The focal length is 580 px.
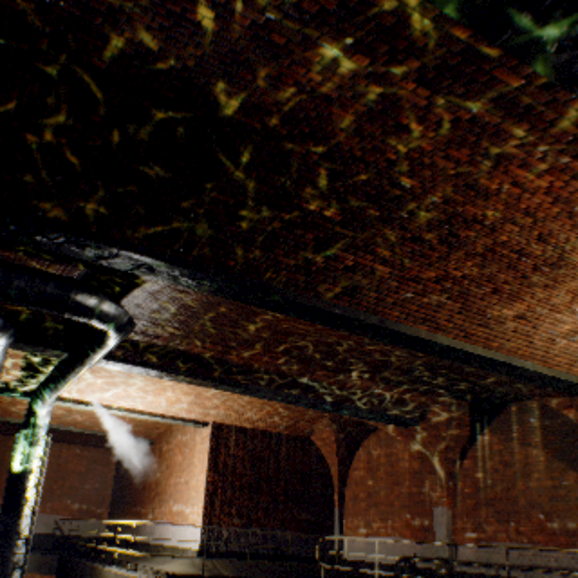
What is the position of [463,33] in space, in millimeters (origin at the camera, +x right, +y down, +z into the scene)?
(1180, -1732, 4242)

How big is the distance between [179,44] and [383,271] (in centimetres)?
428

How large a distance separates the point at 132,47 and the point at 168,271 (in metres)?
3.22

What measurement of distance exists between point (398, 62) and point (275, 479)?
51.1 feet

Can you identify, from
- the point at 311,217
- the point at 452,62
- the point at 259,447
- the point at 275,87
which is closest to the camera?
the point at 452,62

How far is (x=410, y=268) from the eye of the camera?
314 inches

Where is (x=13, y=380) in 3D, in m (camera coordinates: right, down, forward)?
(-7.21, 2.41, 14.48)

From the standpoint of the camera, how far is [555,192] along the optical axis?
6.29 metres

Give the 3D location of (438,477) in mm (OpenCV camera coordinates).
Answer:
(3978, 5139, 15482)

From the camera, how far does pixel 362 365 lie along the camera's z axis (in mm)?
12469

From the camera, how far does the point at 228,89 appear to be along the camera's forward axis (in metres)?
5.19

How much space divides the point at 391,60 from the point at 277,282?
3891 millimetres

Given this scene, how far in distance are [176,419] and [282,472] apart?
13.0 ft

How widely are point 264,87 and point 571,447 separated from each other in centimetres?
1145

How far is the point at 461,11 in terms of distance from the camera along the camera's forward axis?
3.87m

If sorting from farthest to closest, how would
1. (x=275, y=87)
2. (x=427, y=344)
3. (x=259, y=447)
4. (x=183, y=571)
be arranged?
(x=259, y=447)
(x=183, y=571)
(x=427, y=344)
(x=275, y=87)

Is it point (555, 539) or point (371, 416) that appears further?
point (371, 416)

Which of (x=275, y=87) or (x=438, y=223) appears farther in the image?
(x=438, y=223)

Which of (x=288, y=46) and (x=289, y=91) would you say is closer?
(x=288, y=46)

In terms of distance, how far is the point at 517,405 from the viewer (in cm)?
1447

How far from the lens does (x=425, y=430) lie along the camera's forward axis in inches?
610

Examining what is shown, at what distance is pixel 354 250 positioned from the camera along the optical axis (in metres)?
7.57

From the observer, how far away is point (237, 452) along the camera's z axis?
17642 mm
